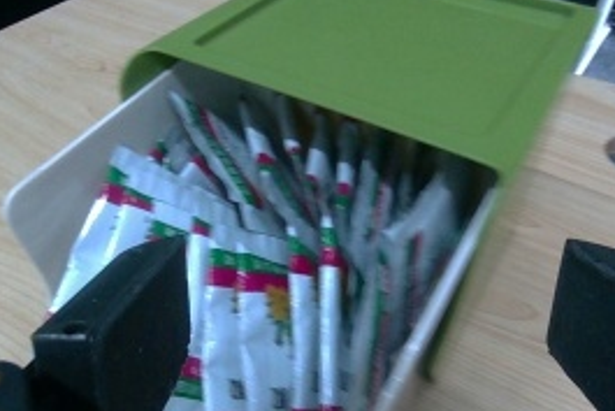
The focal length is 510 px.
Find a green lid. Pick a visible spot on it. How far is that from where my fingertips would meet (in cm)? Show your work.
Where the fingertips would meet: at (359, 275), depth ≈ 11.2 cm
Green lid: at (428, 54), depth ≈ 19.0 cm
Forward = object depth - fingertip depth = 19.0 - 11.2 = 7.8 cm
Right of the fingertips ≈ 3.2 cm
Down from the fingertips ≈ -7.8 cm
Total distance = √(forward² + right² + down²) = √(7.8² + 3.2² + (-7.8)²) = 11.5 cm
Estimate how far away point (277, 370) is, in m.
0.168
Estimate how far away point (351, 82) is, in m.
0.176
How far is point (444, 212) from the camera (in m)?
0.164
